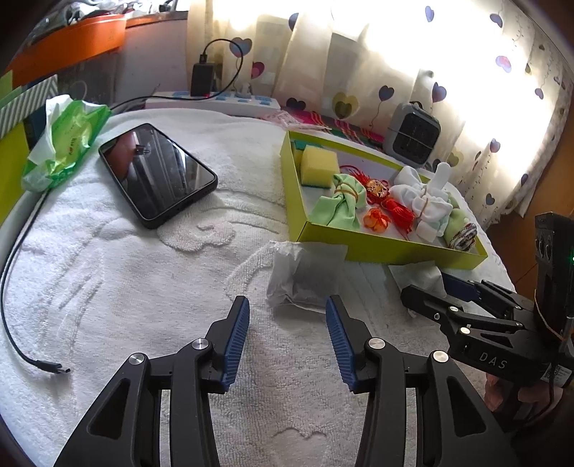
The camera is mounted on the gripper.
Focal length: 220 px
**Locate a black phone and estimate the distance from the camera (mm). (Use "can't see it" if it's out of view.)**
(x=157, y=175), 164 mm

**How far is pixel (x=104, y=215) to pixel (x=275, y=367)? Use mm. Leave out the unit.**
176

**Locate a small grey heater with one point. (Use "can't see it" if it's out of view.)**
(x=413, y=133)

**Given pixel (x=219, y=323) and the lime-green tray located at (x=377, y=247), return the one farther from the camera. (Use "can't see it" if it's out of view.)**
lime-green tray located at (x=377, y=247)

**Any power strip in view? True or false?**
true

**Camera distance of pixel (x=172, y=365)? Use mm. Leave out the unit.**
66

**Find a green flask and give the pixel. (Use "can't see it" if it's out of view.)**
can't see it

